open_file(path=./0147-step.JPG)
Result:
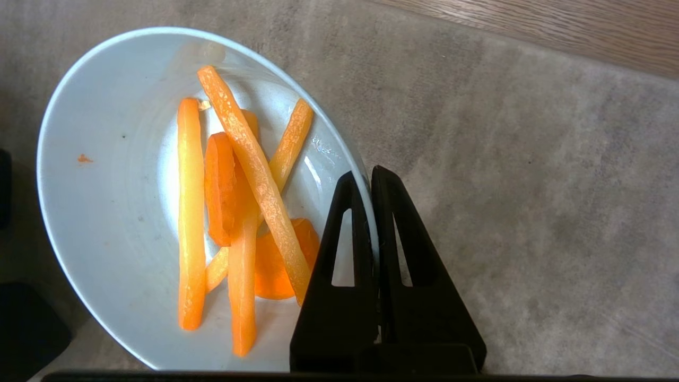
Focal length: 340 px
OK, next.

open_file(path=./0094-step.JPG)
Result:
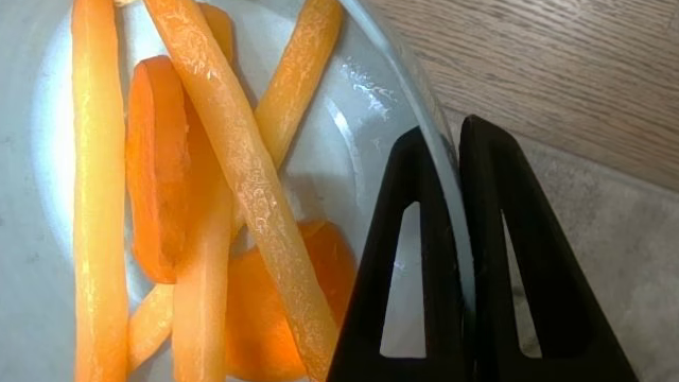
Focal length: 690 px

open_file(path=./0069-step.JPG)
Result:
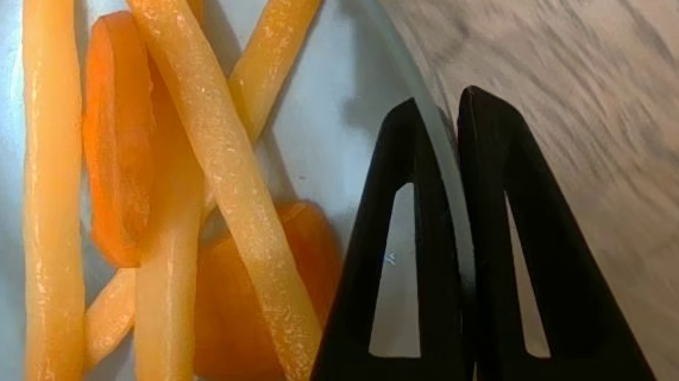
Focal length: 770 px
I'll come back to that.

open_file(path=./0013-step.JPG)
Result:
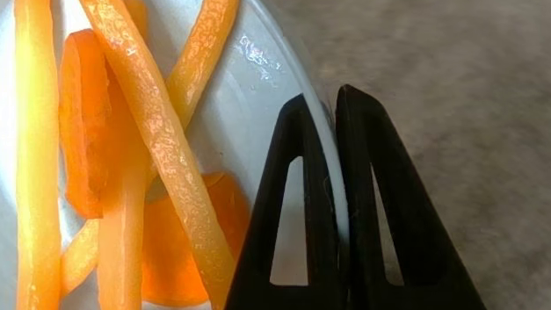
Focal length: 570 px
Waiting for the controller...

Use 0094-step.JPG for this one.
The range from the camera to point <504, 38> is 683 mm.
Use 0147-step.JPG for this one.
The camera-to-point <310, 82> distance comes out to 722 mm.
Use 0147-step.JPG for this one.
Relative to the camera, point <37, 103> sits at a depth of 876 mm.
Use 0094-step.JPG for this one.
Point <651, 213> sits 678 mm from the camera.
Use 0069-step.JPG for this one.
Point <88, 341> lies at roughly 145 mm from the camera.
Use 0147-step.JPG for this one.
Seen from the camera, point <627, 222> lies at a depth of 652 mm.
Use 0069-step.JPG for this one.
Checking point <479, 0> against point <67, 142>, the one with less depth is point <67, 142>.
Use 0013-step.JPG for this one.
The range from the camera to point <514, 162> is 689 mm.
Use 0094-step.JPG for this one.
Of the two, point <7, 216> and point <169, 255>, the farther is point <7, 216>.
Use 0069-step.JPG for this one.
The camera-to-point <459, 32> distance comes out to 530 mm.
